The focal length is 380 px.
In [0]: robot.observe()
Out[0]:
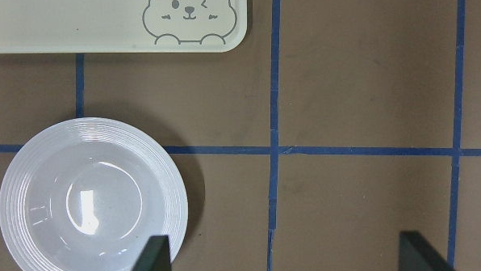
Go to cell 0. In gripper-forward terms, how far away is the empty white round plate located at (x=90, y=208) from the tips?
~304 millimetres

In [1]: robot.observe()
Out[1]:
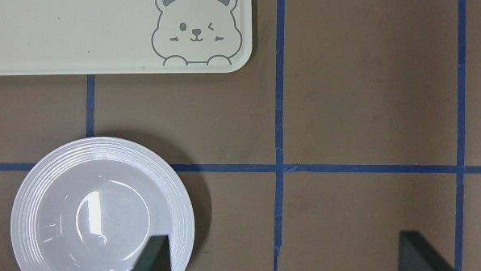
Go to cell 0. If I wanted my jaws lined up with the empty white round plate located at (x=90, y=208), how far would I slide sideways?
220 millimetres to the left

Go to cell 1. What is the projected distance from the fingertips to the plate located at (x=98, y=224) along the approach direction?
~310 millimetres

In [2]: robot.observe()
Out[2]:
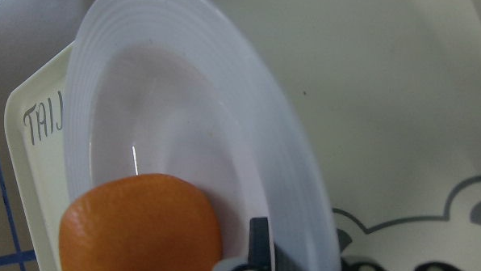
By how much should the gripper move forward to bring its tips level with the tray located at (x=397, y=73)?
~9 millimetres

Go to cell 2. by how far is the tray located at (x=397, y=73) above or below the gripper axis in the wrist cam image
71 millimetres up

